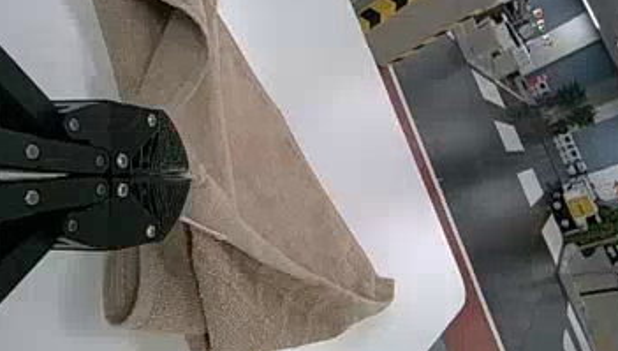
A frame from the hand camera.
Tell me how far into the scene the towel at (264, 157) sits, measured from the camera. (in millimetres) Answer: 358 mm
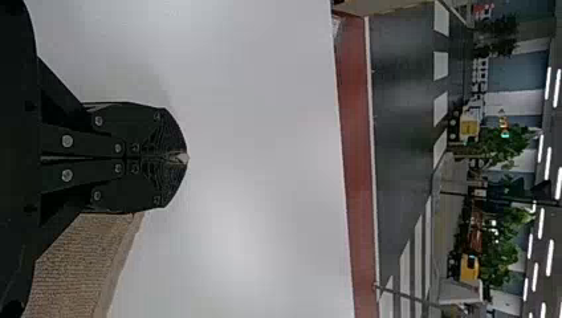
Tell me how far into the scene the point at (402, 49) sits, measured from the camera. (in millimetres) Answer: 3780 mm
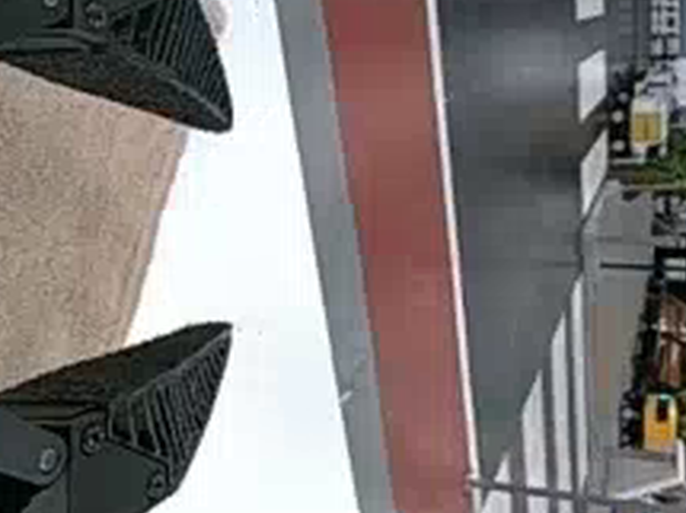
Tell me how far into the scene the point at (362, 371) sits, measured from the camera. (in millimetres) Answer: 2398 mm
